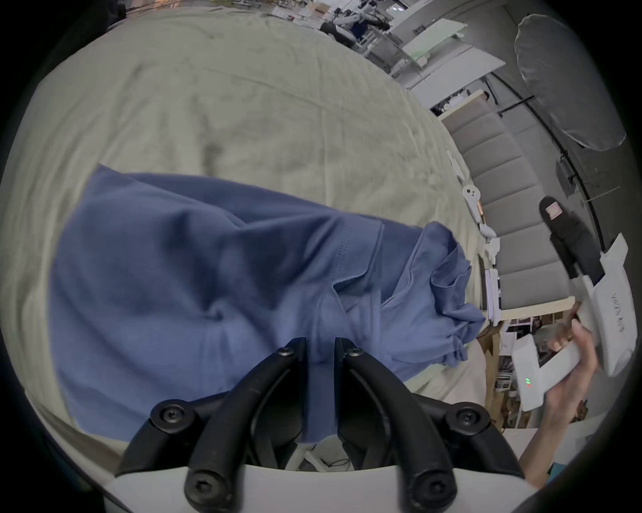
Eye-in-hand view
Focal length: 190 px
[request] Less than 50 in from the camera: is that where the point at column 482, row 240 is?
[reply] yes
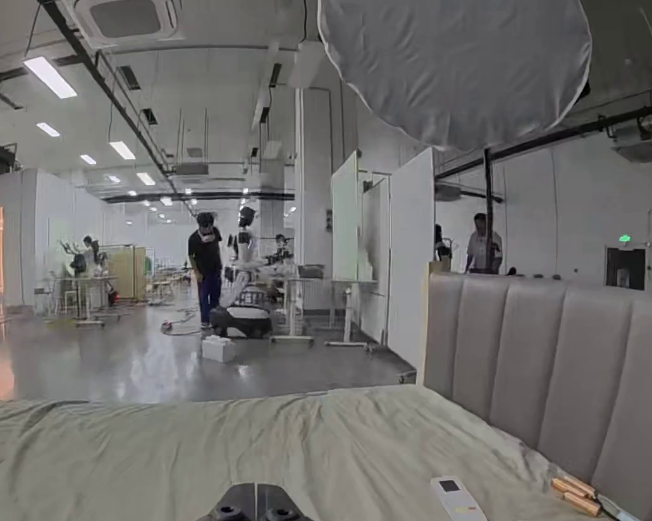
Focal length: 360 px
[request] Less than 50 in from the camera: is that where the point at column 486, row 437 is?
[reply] yes
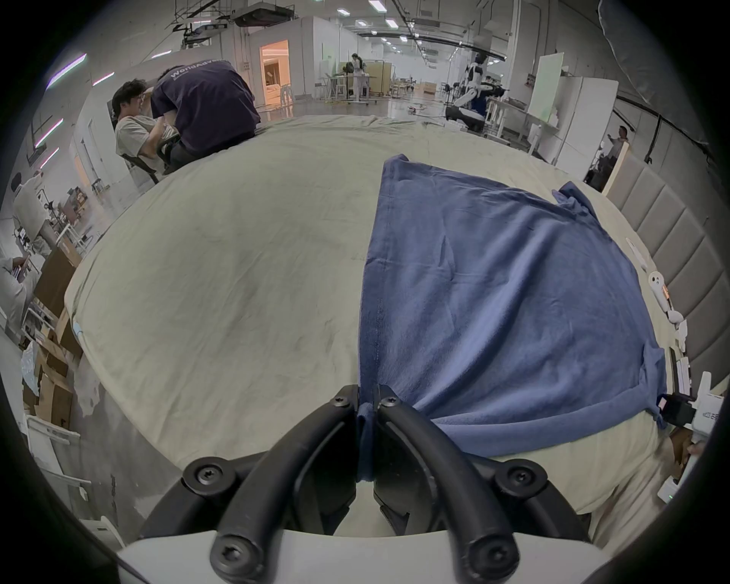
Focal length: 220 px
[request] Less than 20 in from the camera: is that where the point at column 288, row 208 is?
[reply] yes
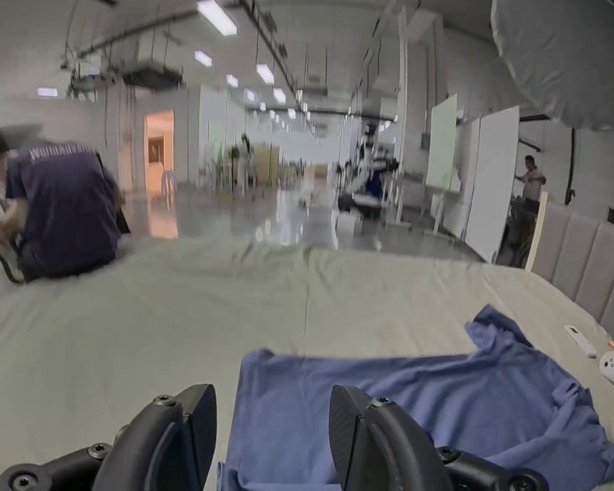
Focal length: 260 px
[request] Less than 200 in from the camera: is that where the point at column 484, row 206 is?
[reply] yes
